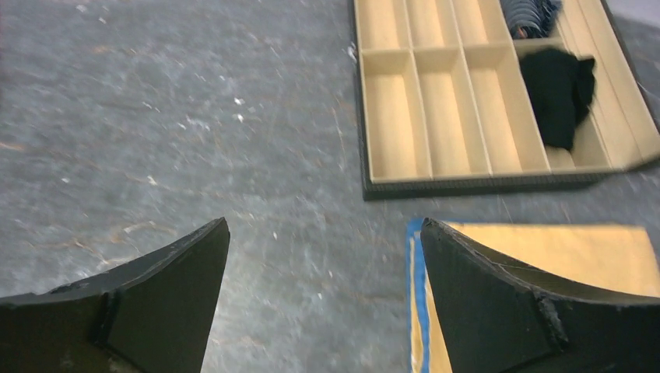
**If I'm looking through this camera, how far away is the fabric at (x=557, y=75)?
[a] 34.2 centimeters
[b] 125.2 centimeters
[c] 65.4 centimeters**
a

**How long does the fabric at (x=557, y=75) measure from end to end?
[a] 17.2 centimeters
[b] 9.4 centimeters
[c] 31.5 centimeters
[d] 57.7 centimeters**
b

